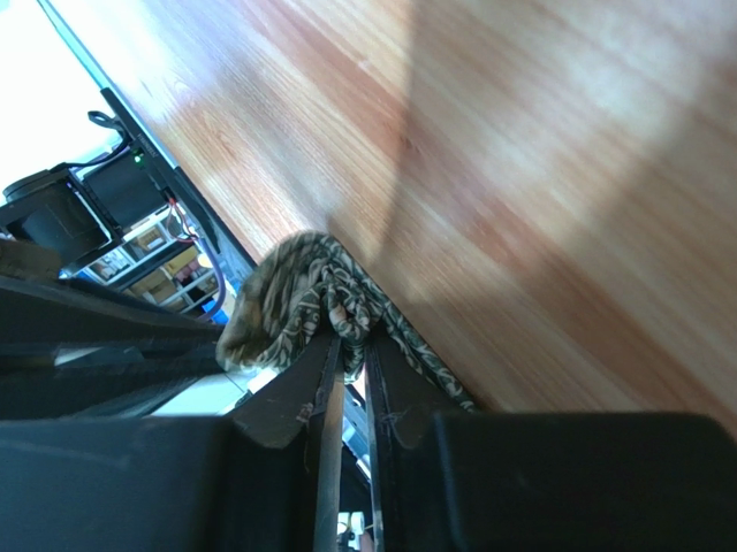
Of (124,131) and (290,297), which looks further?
(124,131)

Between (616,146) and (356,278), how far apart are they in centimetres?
9.7

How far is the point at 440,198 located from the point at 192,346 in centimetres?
8.3

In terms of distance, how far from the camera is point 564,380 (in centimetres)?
7.9

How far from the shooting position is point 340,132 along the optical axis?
92 millimetres

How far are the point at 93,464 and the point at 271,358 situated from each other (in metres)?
0.096

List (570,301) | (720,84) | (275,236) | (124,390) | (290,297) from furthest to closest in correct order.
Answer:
(275,236) → (290,297) → (124,390) → (570,301) → (720,84)

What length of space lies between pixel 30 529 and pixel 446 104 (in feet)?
0.185

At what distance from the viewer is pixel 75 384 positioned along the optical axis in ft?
0.361

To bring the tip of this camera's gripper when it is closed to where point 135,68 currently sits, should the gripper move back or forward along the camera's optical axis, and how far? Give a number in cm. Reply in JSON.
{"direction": "forward", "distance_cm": 11.7}

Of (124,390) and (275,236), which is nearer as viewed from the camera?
(124,390)

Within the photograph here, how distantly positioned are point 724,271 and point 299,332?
10.0 centimetres

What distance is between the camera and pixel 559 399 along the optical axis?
0.277 ft

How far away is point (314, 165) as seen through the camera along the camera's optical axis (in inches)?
4.52

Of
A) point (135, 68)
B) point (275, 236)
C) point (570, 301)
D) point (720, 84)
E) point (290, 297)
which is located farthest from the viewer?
point (135, 68)

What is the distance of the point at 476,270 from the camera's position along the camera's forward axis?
0.081 meters

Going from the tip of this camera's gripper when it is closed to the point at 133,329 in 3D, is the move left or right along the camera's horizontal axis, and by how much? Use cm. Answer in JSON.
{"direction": "left", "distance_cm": 5.4}

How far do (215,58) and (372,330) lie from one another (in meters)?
0.082

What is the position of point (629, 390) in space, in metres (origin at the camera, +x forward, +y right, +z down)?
(0.065, 0.034, 0.015)

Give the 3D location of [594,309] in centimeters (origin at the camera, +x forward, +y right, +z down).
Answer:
(6.1, 2.8, 0.4)

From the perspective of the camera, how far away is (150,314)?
0.124 metres

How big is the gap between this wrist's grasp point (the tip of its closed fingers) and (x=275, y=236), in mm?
86

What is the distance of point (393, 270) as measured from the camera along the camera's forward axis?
11.5 cm

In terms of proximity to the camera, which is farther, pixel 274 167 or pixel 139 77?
pixel 139 77

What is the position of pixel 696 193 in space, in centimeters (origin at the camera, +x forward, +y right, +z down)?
(4.0, 2.7, -0.7)

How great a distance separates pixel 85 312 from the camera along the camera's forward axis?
113 millimetres

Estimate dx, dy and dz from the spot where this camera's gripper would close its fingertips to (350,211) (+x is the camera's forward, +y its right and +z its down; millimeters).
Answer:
(-36, -1, -32)
